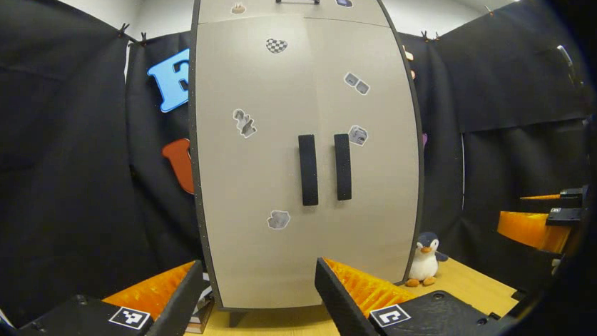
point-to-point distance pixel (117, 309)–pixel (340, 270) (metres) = 0.127
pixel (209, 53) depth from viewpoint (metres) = 0.394
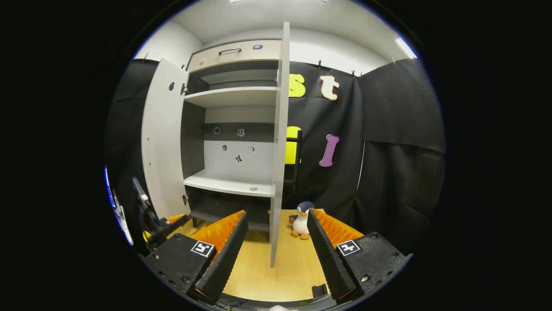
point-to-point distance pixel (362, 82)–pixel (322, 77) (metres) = 0.401
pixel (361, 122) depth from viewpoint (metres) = 0.951
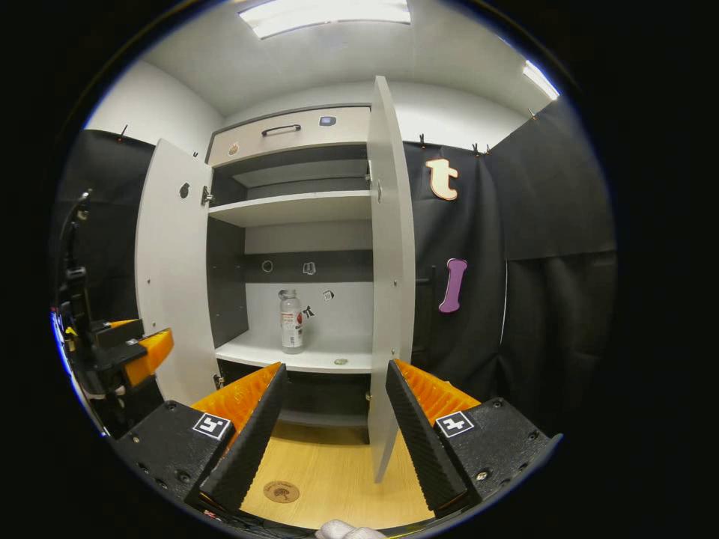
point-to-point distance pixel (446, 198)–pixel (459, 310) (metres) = 0.620
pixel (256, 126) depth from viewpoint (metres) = 0.488
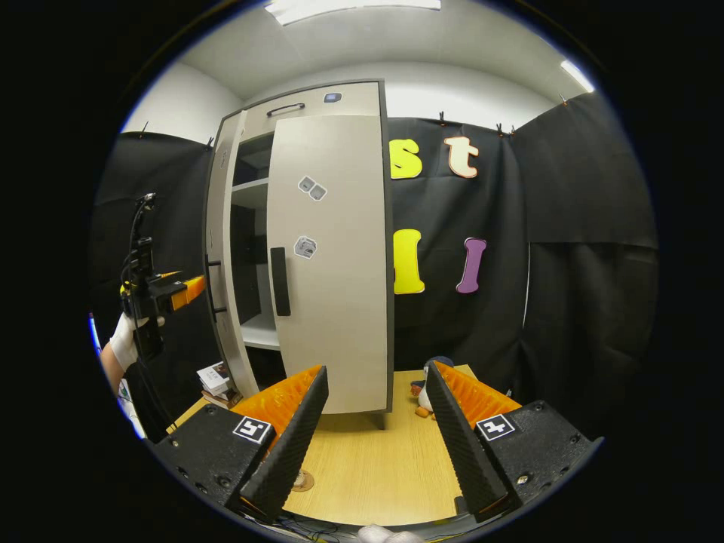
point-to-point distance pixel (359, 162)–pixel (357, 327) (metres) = 0.411
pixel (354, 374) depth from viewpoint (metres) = 0.497
